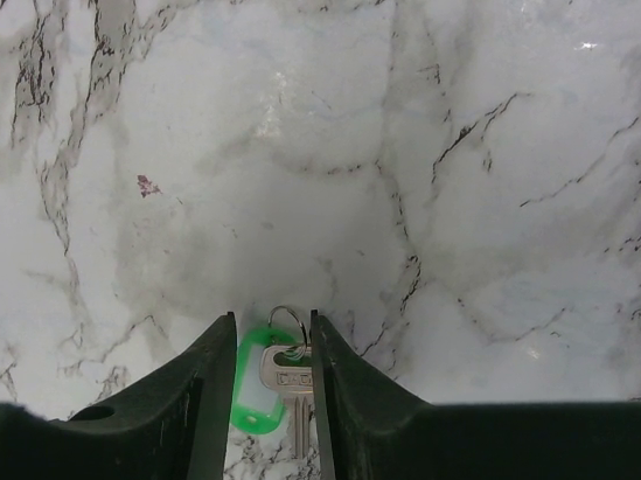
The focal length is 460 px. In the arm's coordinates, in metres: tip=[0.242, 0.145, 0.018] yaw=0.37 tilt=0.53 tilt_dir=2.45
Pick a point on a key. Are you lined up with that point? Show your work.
Key: pixel (286, 377)
Where the gripper would land: (278, 315)
Offset right in the image ≈ 0.004 m
Offset up in the image ≈ -0.022 m
Image right, in the arm's axes = (cos(yaw), sin(yaw)) = (cos(0.37), sin(0.37)) = (0.932, 0.362)
Image up, in the arm's axes = (-sin(yaw), cos(yaw)) = (-0.362, 0.932)
Move = offset right * image right + offset up * image up = 0.004 * (0.932, 0.362) + (-0.022) * (-0.362, 0.932) = (0.012, -0.019) m
Goal = tip + move = (0.242, 0.145) + (0.012, -0.019) = (0.254, 0.126) m
Distance to move = sqrt(0.012^2 + (-0.019)^2) = 0.022 m
Lined up (within 0.02 m)? 0.022 >= 0.02, so no
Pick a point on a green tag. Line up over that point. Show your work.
Green tag: pixel (256, 404)
Where the gripper would land: (278, 315)
Offset right in the image ≈ -0.009 m
Offset up in the image ≈ -0.039 m
Image right, in the arm's axes = (cos(yaw), sin(yaw)) = (cos(0.37), sin(0.37)) = (0.932, 0.362)
Image up, in the arm's axes = (-sin(yaw), cos(yaw)) = (-0.362, 0.932)
Move = offset right * image right + offset up * image up = -0.009 * (0.932, 0.362) + (-0.039) * (-0.362, 0.932) = (0.006, -0.040) m
Goal = tip + move = (0.242, 0.145) + (0.006, -0.040) = (0.248, 0.105) m
Distance to move = sqrt(0.006^2 + (-0.040)^2) = 0.040 m
Already lined up (within 0.02 m)? 0.040 >= 0.02, so no
